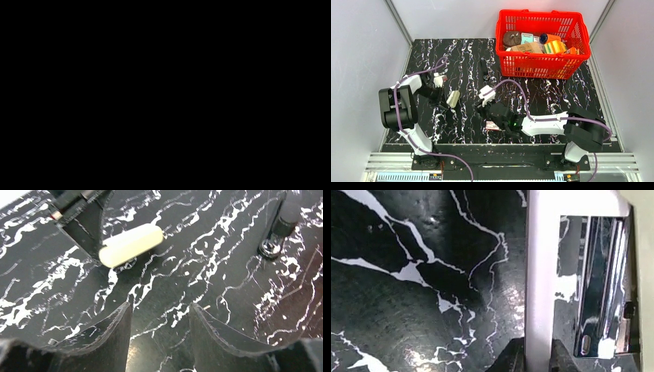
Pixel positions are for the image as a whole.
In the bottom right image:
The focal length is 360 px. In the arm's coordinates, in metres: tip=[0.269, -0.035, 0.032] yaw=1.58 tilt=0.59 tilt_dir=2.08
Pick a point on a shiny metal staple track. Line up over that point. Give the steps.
Shiny metal staple track: at (598, 294)
Going straight down, the gripper lands at: (511, 319)
Error right in the picture ≈ 0.007 m
Error up in the picture ≈ 0.038 m
Picture right, in the arm's axes = (cos(yaw), sin(yaw)) = (cos(1.58), sin(1.58)) = (-0.009, 1.000)
Picture up, in the arm's axes = (-sin(yaw), cos(yaw)) = (-1.000, -0.009)
Move = error right * picture right + error up * picture up = 0.007 * (-0.009, 1.000) + 0.038 * (-1.000, -0.009) = (-0.038, 0.007) m
Goal = tip + move = (0.269, -0.035) + (-0.038, 0.007) = (0.231, -0.028) m
Distance to move = sqrt((-0.038)^2 + 0.007^2) = 0.039 m
Already lined up (within 0.02 m)? 0.039 >= 0.02, so no
